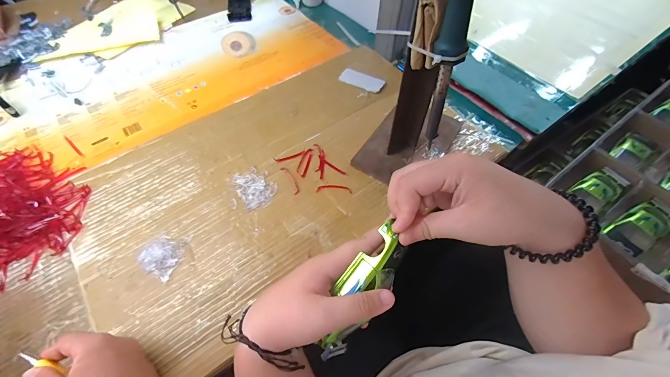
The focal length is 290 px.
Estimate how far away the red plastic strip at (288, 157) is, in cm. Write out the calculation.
Endpoints: (275, 160), (305, 151)
Real span ≈ 4.4 cm
Span in the image = √((305 − 275)² + (160 − 151)²) = 31 px
Distance = focal length × real span / span in the image = 290 × 4.4 / 31 = 41.2 cm
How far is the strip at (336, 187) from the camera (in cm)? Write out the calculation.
Endpoints: (316, 190), (351, 191)
Real span ≈ 4.6 cm
Span in the image = √((351 − 316)² + (191 − 190)²) = 35 px
Distance = focal length × real span / span in the image = 290 × 4.6 / 35 = 38.1 cm
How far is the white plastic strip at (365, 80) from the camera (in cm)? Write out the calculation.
Endpoints: (341, 73), (382, 87)
Real span ≈ 7.4 cm
Span in the image = √((382 − 341)² + (87 − 73)²) = 43 px
Distance = focal length × real span / span in the image = 290 × 7.4 / 43 = 49.9 cm
